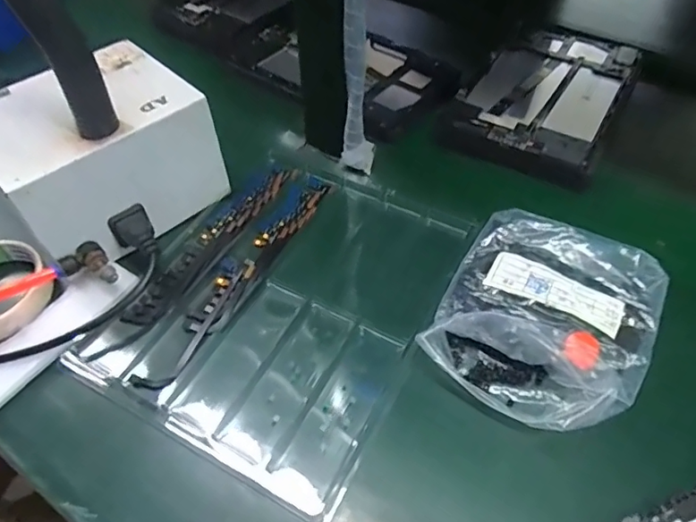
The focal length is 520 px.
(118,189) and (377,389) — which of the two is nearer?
(377,389)

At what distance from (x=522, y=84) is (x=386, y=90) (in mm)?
147

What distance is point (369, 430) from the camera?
33.5 cm

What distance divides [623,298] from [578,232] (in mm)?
62

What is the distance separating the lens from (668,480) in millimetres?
303

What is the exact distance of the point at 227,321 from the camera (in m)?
0.385

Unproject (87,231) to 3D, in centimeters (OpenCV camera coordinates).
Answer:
(-19.8, -2.2, 39.2)

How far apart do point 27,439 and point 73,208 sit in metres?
0.159

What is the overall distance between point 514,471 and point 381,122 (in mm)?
345

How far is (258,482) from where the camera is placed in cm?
31.0

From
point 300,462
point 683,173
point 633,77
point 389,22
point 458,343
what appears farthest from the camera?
point 683,173

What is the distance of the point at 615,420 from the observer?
1.090ft

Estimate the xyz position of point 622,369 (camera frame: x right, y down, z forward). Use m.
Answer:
(0.189, 0.075, 0.355)

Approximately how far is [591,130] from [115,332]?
0.466 meters

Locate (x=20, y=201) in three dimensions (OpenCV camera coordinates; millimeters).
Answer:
(-218, -40, 343)

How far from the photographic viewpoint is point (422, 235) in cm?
44.8

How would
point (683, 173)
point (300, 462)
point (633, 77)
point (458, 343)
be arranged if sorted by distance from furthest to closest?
point (683, 173)
point (633, 77)
point (458, 343)
point (300, 462)

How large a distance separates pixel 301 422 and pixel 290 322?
0.248 ft

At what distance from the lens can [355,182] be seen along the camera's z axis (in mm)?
483

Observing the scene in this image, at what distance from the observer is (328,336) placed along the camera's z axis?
1.234 ft

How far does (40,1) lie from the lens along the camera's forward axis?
0.983ft

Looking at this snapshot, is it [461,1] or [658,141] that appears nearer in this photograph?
[461,1]

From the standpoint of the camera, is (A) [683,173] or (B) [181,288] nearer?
(B) [181,288]
